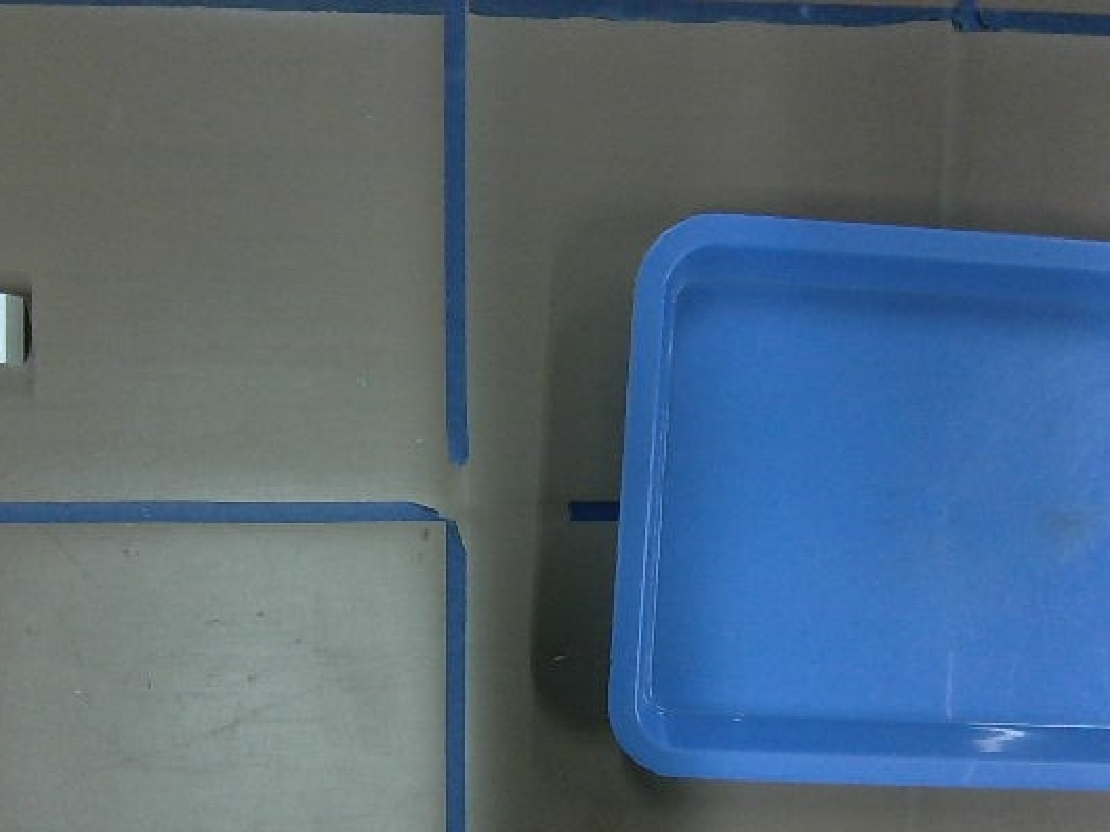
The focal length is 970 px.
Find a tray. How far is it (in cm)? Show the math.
Location: (911, 503)
Endpoints: (902, 782), (918, 229)
Span in the image = √((918 − 902)² + (782 − 229)²) = 553 px
Physical span ≈ 26.4 cm
Distance from the camera = focal length × physical span ÷ span in the image = 970 × 26.4 ÷ 553 = 46.3 cm
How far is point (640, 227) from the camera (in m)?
0.474
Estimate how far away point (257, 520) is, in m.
0.479
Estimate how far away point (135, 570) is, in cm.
47.9
